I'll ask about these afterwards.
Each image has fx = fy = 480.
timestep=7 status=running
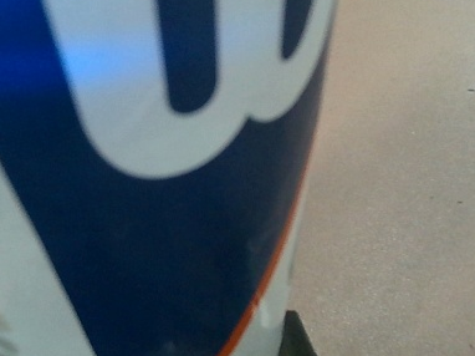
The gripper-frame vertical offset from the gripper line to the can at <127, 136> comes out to 3.0 inches up.
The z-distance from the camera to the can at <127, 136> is 2.1 inches.
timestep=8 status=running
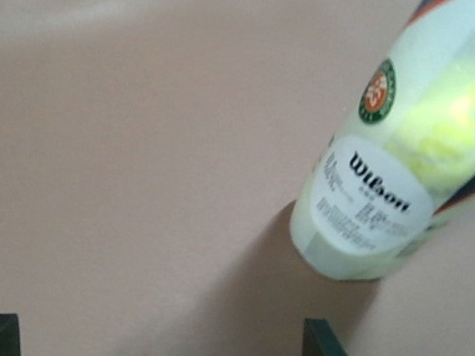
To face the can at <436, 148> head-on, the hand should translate 4.4 inches right and 2.6 inches up.
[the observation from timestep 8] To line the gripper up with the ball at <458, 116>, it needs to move 4.5 inches right.
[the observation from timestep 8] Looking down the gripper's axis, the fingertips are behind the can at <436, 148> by 1.7 inches.
